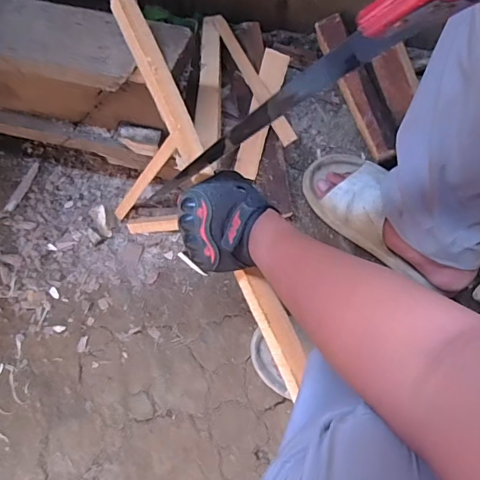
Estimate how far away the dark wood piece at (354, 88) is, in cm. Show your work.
Edges: (325, 17), (391, 159)
Actual size ≈ 24.2 cm
Apparent size = sqrt((391 - 325)^2 + (159 - 17)^2) = 157 px
Focal length ≈ 440 px
Distance from the camera = focal length * actual size / apparent size = 440 * 24.2 / 157 = 67.8 cm
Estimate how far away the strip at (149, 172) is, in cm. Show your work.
Edges: (175, 138), (117, 218)
Actual size ≈ 14.6 cm
Apparent size = sqrt((175 - 117)^2 + (218 - 138)^2) = 99 px
Distance from the camera = focal length * actual size / apparent size = 440 * 14.6 / 99 = 64.9 cm
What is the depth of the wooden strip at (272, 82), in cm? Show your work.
Edges: (287, 55), (253, 180)
Actual size ≈ 20.7 cm
Apparent size = sqrt((287 - 253)^2 + (180 - 55)^2) = 130 px
Distance from the camera = focal length * actual size / apparent size = 440 * 20.7 / 130 = 70.1 cm
